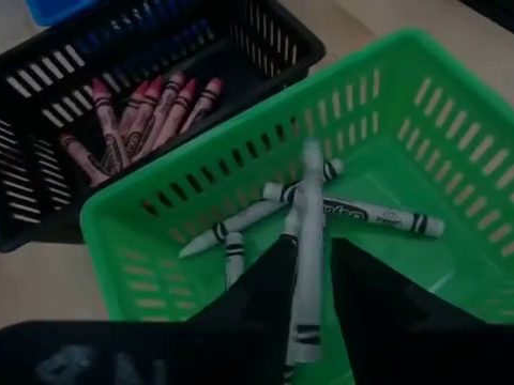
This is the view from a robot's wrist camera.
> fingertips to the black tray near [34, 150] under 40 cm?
Yep
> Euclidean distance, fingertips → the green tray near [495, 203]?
Close to 84 mm.
